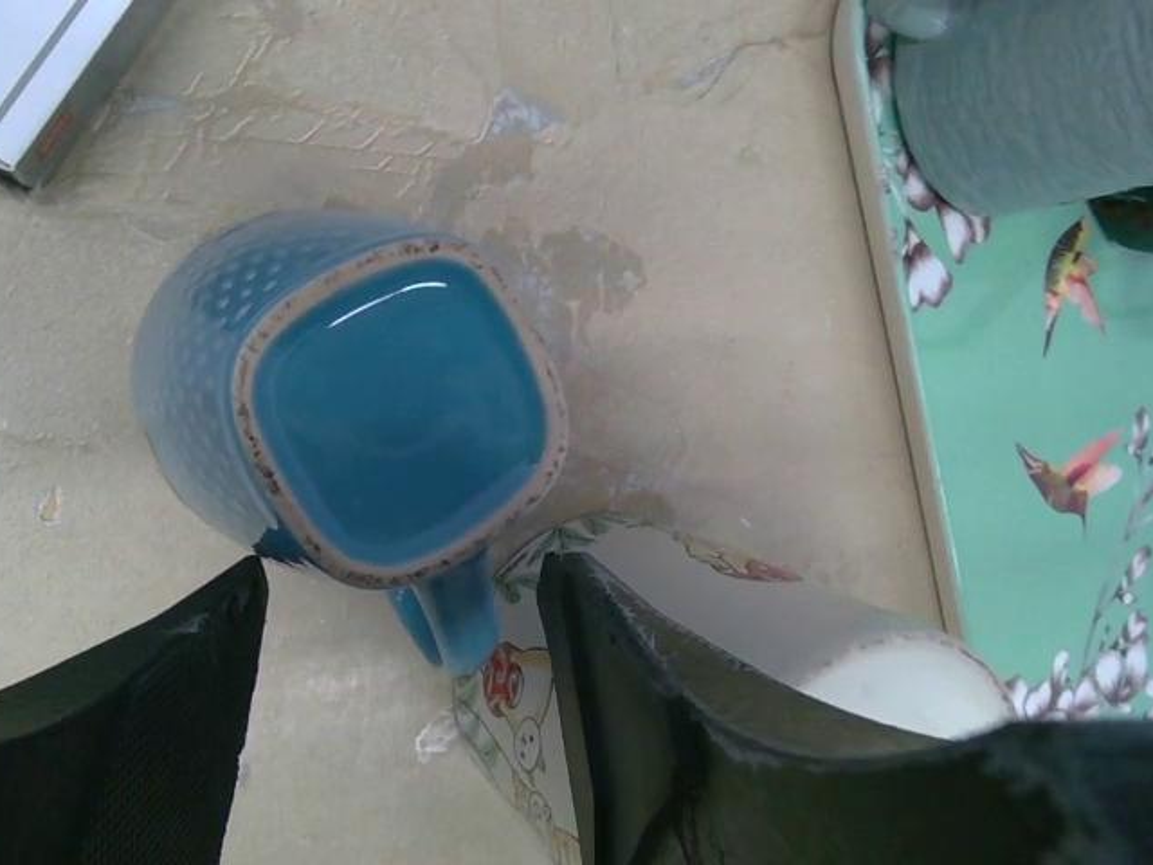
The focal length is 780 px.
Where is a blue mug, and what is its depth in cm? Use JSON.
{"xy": [352, 406], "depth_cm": 11.4}
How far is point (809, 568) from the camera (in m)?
0.29
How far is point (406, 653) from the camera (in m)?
0.23
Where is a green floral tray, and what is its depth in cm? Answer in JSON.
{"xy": [1053, 334], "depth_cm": 31.7}
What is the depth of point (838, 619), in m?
0.16
